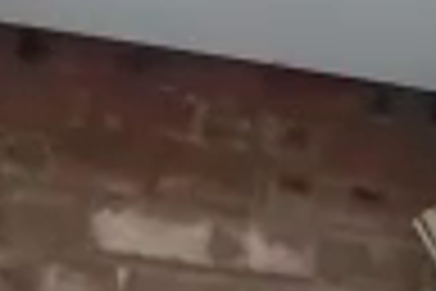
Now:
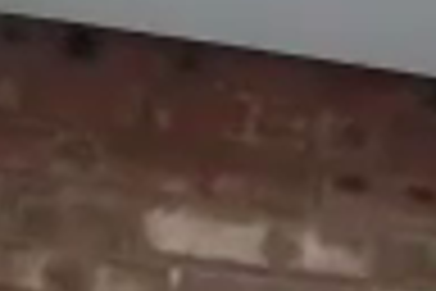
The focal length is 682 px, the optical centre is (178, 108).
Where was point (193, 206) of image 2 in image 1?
[139, 207]
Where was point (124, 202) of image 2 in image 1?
[72, 202]
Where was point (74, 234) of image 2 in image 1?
[23, 233]
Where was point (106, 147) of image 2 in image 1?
[55, 148]
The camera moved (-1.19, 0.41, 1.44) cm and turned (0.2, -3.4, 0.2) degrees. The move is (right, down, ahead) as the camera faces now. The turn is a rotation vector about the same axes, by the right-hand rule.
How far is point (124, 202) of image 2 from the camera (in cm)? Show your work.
In image 1: (72, 202)
Lens distortion: small
Without the rotation = (72, 202) rotated by (-0.2, 3.4, -0.2) degrees = (113, 204)
Parallax in x = 113 - 124 = -11 px
Pixels from centre = 113 - 178 = -65 px
Depth = (focal length * move right - pixels from centre * move ahead) / parallax = (682 * (-1.19) - (-65) * 1.44) / (-11) = (-811.58 - (-93.6)) / (-11) = -717.98 / (-11) = 65.3 cm
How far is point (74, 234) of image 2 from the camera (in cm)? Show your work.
In image 1: (23, 233)
Lens distortion: small
Without the rotation = (23, 233) rotated by (-0.2, 3.4, -0.2) degrees = (65, 234)
Parallax in x = 65 - 74 = -9 px, too small to triangulate
Depth: about 65.5 cm
